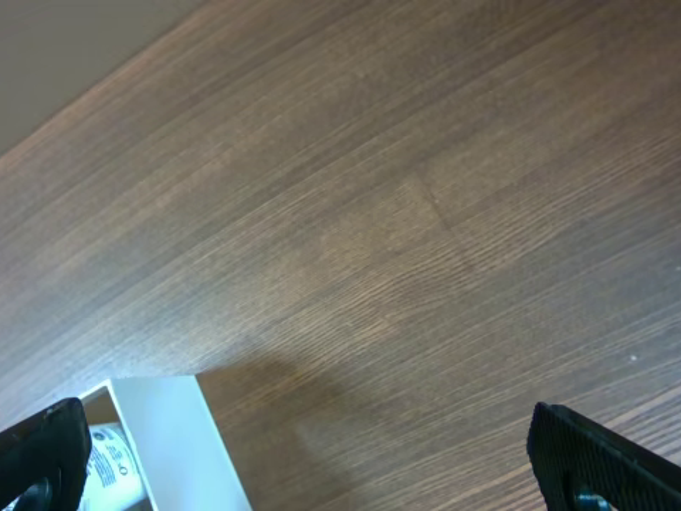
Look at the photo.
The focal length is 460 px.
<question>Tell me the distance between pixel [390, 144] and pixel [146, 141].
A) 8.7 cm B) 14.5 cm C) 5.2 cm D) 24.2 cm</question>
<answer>D) 24.2 cm</answer>
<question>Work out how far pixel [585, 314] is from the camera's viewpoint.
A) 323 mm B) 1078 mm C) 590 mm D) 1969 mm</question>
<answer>A) 323 mm</answer>
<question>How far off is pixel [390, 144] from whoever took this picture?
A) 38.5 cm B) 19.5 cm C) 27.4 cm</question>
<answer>A) 38.5 cm</answer>
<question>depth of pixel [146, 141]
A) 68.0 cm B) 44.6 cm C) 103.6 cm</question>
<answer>B) 44.6 cm</answer>
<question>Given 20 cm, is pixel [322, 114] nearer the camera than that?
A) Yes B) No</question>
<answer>B) No</answer>
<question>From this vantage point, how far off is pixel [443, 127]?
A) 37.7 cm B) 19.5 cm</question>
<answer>A) 37.7 cm</answer>
